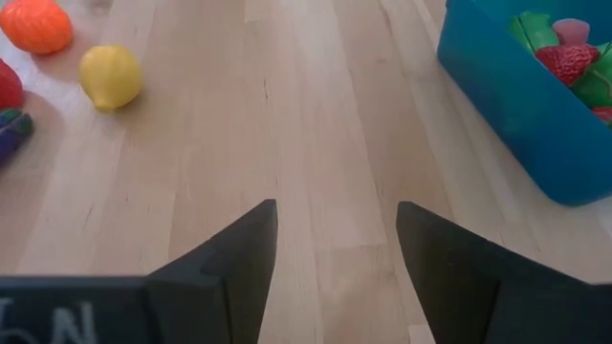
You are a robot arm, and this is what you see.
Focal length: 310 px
Q1. If I slice the image with a vertical cut through the gripper, which piece, left or right, would not contain the strawberry @ column 566, row 60?
A1. Left.

Q2. From the camera's angle, does the blue tupperware head right if it's pushed away from the plain yellow lemon?
A2. Yes.

Q3. Would a line sliding down from the top of the photo reach the plain yellow lemon before the blue tupperware?
A3. Yes.

Q4. Which direction word would mislead someone about where the plain yellow lemon is relative to the strawberry @ column 566, row 60, left or right?
A4. Right.

Q5. In the camera image, if the gripper moves a little to the left, is it moving away from or toward the blue tupperware?
A5. Away from.

